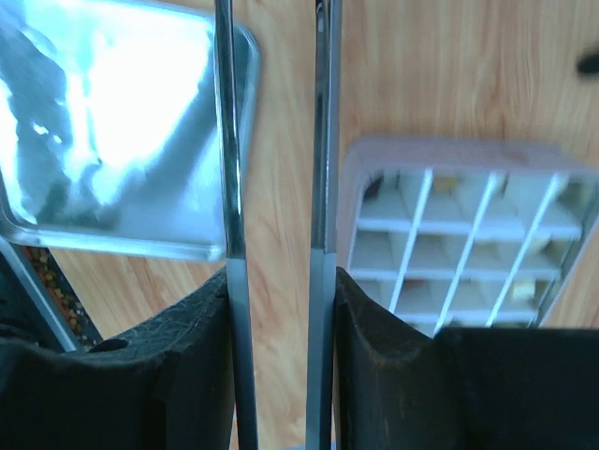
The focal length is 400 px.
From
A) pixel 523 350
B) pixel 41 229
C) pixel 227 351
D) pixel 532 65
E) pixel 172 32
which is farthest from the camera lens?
pixel 41 229

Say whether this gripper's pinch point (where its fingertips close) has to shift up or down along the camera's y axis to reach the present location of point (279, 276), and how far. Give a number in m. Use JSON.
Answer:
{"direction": "down", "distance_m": 0.029}

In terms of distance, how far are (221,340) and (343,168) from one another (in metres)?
0.22

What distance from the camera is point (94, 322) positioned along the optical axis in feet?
1.23

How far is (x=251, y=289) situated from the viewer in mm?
369

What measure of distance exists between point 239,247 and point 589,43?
1.001 ft

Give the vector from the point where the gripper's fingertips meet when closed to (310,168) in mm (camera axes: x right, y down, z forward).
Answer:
(13, -61, 161)

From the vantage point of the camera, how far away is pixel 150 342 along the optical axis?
7.6 cm

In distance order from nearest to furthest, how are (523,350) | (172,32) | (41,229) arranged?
(523,350), (172,32), (41,229)

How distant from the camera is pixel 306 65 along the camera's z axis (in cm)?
27.0

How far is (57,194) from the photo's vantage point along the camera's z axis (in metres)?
0.30

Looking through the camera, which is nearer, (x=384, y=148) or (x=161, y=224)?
(x=384, y=148)

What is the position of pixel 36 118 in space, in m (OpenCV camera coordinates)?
(-0.180, -0.073, 0.273)

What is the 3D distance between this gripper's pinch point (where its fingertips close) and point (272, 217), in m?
0.18

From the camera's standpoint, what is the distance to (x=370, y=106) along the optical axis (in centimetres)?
28.8

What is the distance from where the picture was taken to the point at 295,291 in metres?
0.38

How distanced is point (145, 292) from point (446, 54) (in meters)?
0.31

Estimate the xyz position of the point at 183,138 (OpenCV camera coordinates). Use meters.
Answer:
(-0.083, -0.062, 0.288)

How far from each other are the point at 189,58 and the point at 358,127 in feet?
0.41

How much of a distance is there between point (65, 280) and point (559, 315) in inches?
19.51

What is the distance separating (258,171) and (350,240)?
0.294ft

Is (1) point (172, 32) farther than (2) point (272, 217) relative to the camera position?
No

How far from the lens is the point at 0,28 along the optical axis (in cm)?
24.3

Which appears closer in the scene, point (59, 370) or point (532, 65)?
point (59, 370)

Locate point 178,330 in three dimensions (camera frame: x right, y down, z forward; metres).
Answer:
(-0.026, 0.022, 0.085)

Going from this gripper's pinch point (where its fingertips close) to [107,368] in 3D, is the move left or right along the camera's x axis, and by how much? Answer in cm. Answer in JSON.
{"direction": "left", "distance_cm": 1.8}

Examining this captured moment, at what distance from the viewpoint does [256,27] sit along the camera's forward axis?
0.26 meters
